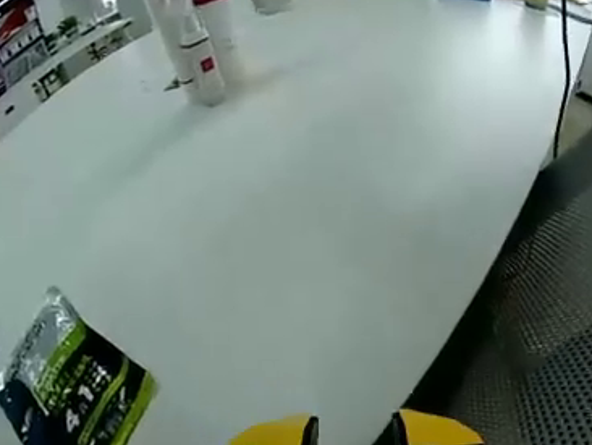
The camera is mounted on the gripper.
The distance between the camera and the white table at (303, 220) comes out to 22.3 cm.
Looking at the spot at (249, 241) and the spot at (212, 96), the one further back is the spot at (212, 96).
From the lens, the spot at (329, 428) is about 13.5 cm away.
